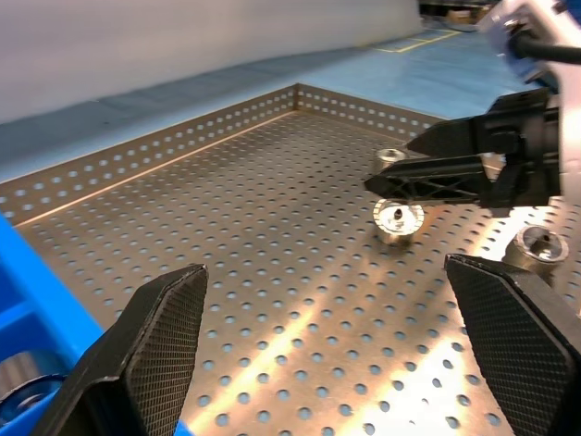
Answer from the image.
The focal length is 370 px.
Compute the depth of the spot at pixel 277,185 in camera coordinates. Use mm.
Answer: Close to 402 mm.
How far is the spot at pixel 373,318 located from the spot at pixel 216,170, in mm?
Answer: Around 255 mm.
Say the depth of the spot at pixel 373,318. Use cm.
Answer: Estimated at 25.8 cm.
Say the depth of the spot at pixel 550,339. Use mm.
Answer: About 63 mm from the camera.
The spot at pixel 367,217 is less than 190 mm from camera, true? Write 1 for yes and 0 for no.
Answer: 0
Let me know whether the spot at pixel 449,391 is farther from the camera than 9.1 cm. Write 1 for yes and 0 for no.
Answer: 1
